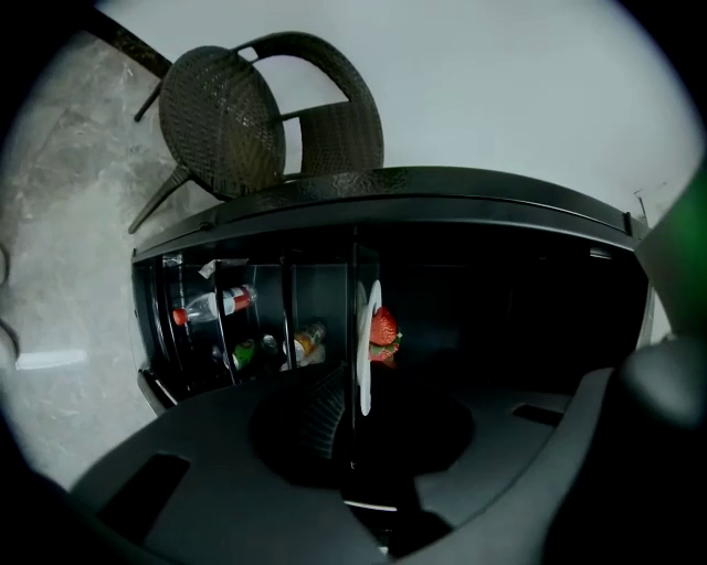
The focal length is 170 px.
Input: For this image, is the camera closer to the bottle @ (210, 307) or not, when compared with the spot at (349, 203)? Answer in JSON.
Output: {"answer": false}
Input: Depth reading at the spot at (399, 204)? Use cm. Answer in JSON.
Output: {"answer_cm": 8.6}
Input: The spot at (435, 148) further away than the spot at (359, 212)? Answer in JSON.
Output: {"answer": true}
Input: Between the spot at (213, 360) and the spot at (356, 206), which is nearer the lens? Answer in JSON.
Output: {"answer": "spot at (356, 206)"}
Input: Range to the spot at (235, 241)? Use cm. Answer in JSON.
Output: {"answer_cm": 12.9}
